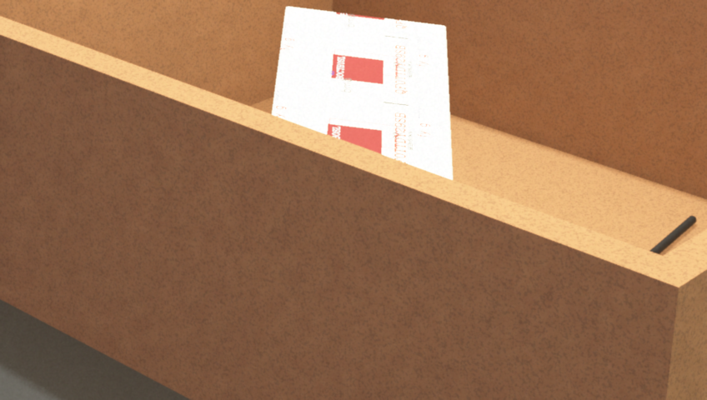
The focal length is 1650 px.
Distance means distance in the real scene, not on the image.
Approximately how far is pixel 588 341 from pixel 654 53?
1.071 feet

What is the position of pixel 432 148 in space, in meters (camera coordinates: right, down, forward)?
(0.029, -0.019, 0.611)

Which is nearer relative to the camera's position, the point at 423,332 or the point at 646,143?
the point at 423,332

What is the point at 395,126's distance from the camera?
0.621 m

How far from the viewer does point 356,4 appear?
2.939ft

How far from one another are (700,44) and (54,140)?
1.009ft

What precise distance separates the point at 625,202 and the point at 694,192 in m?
0.036

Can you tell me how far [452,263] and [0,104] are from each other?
225mm

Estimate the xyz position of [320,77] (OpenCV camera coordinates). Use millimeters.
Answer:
(-13, -48, 645)

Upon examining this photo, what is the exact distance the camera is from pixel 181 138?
0.574 meters

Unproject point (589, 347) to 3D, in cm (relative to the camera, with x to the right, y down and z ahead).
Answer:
(6.8, 4.3, 47.8)

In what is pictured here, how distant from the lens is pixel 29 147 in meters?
0.638

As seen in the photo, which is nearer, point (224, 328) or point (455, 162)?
point (224, 328)

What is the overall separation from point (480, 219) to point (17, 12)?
12.92 inches

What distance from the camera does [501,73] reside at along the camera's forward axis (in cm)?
84.3

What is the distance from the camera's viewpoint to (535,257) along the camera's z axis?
482mm

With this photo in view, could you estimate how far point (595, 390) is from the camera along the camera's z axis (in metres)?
0.482

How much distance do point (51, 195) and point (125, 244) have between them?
0.142ft

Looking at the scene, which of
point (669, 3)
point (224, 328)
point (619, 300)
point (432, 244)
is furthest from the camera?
point (669, 3)

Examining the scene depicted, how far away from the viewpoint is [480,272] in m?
0.498

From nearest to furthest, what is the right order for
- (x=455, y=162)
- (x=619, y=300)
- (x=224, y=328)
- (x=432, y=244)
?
1. (x=619, y=300)
2. (x=432, y=244)
3. (x=224, y=328)
4. (x=455, y=162)

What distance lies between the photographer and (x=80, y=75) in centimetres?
60.2

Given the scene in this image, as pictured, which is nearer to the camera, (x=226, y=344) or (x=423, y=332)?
(x=423, y=332)
